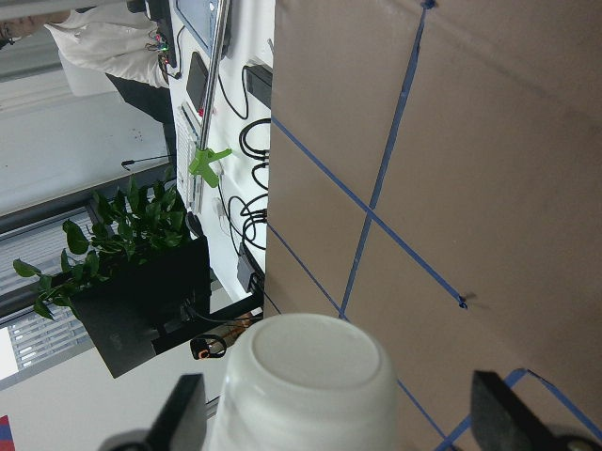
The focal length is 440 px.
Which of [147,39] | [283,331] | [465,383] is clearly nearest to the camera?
[283,331]

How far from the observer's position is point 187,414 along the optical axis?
0.408 feet

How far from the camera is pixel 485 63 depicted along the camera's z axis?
35.0cm

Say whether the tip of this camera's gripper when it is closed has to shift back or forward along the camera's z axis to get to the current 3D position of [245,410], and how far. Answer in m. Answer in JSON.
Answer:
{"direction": "back", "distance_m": 0.021}

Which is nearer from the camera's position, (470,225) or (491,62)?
(491,62)

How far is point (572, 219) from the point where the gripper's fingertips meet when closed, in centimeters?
27.4

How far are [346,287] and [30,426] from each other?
2.36 metres

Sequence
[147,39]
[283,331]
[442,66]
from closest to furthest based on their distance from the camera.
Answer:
[283,331] < [442,66] < [147,39]

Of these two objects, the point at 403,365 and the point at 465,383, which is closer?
the point at 465,383

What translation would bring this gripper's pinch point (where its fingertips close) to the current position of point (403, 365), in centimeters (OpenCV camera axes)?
(13.4, 14.4, 47.1)

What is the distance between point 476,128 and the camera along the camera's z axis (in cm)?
38.0

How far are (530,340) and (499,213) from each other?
130 millimetres

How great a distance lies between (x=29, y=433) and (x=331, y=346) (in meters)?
2.73

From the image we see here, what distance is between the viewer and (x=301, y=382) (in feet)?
0.45

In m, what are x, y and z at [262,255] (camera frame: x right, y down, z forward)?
(-0.103, 0.076, 1.125)

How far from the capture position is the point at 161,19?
1.09 meters

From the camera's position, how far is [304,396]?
0.438ft

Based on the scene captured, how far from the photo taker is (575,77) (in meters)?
0.30

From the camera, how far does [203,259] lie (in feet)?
3.55

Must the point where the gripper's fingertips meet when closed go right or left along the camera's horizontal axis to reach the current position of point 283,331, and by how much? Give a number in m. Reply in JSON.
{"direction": "left", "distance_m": 0.019}

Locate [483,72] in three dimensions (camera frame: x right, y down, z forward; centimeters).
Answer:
(14.6, -12.4, 35.5)

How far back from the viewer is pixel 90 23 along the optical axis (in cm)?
134.3

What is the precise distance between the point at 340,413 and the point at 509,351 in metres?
0.38

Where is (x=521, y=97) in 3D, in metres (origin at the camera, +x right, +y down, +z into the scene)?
(0.168, -0.099, 0.336)

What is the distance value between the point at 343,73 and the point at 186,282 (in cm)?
76.0

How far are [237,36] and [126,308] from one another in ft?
2.15

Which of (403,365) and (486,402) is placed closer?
(486,402)
